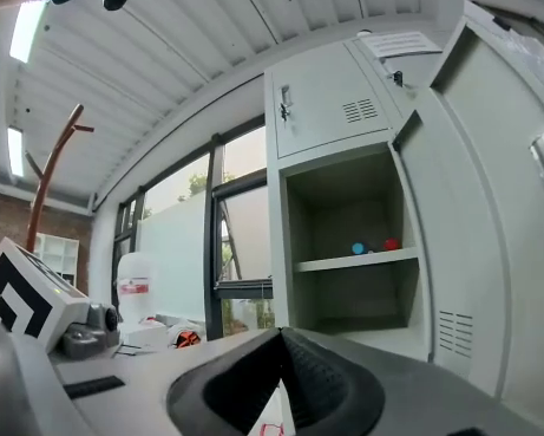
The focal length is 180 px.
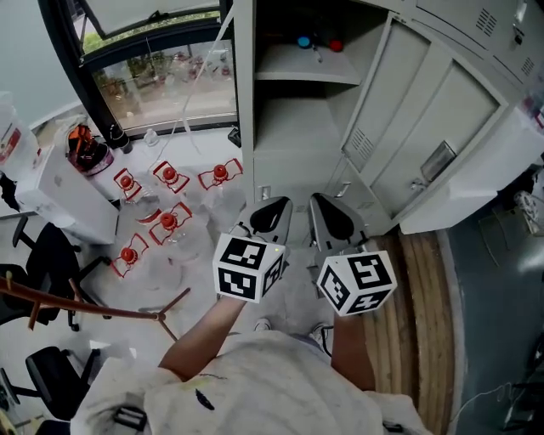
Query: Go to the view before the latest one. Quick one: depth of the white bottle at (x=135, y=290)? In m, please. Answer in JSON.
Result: {"answer_m": 0.94}
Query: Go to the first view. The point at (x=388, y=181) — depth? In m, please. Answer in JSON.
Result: {"answer_m": 0.46}
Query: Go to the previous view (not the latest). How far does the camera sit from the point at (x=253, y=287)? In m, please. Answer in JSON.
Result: {"answer_m": 1.16}
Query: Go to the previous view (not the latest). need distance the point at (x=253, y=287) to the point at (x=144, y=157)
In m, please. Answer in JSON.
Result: {"answer_m": 2.15}
